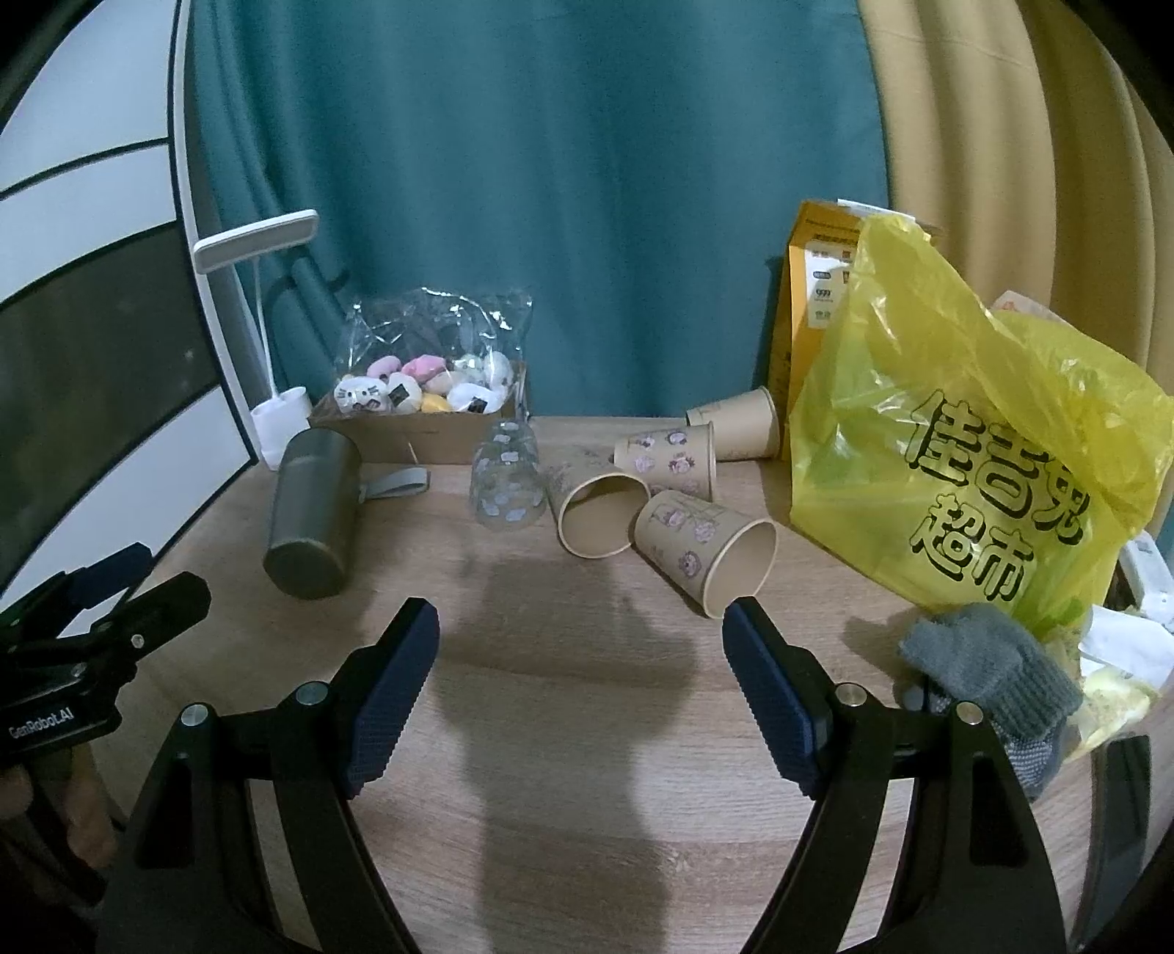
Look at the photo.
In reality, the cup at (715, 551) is 0.060 meters wide.
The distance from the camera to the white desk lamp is 0.506 meters.
